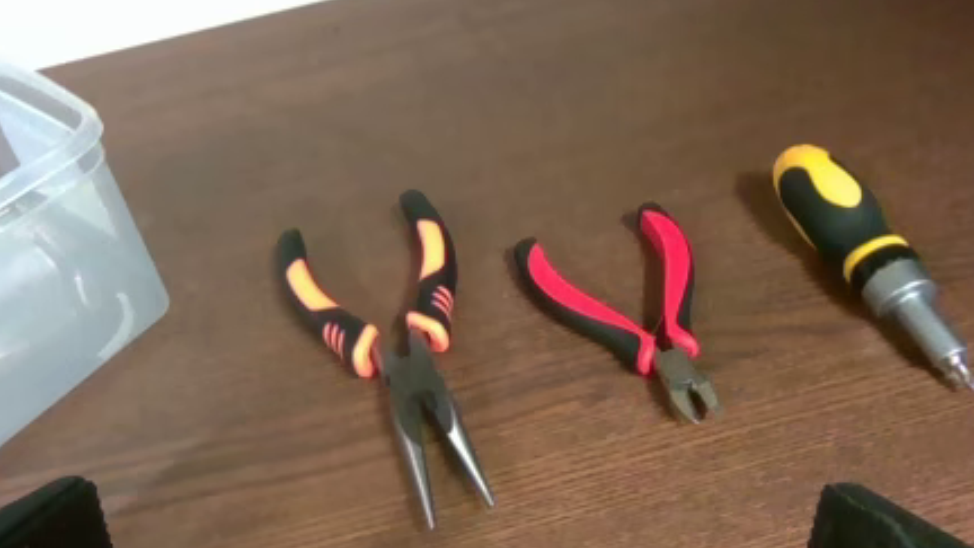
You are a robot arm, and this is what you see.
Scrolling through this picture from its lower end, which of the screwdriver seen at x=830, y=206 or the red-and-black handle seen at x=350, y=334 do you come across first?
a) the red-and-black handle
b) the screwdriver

a)

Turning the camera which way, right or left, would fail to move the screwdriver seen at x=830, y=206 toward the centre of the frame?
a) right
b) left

b)

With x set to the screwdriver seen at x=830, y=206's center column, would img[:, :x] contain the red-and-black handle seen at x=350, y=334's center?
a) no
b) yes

b)

